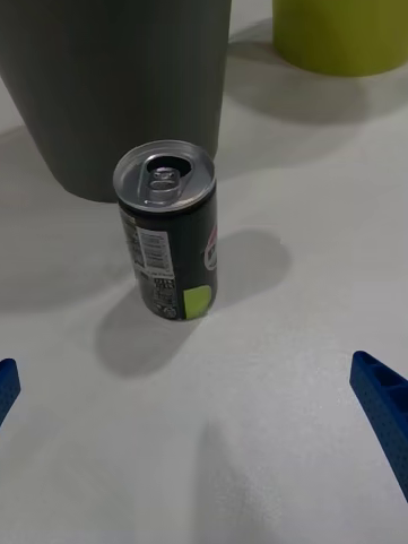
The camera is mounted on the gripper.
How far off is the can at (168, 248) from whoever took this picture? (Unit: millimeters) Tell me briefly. From the lens, the can at (168, 248) is about 227 mm away.
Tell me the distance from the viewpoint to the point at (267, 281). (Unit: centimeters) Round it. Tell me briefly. Relative to the camera, the point at (267, 281) sits at a depth of 30 cm.
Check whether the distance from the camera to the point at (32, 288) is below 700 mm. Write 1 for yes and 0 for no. 1
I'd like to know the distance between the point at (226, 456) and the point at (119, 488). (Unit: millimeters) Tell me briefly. The real-world distance between the point at (226, 456) and the point at (119, 488) is approximately 57 mm.
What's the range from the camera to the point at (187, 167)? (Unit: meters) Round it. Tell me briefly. In this image, the depth of the point at (187, 167) is roughly 0.23 m.
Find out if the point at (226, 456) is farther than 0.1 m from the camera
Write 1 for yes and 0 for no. 1
